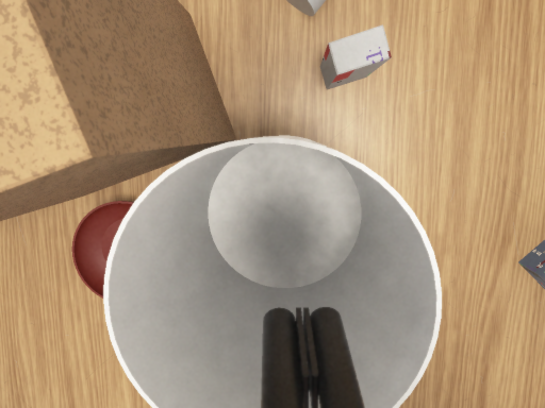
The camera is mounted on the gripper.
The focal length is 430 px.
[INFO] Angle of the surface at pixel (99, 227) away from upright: 56°
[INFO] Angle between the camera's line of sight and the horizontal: 80°
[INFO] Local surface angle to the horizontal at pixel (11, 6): 0°
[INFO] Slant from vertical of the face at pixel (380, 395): 0°
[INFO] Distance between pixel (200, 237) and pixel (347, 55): 0.15 meters
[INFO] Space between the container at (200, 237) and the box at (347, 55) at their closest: 0.04 meters
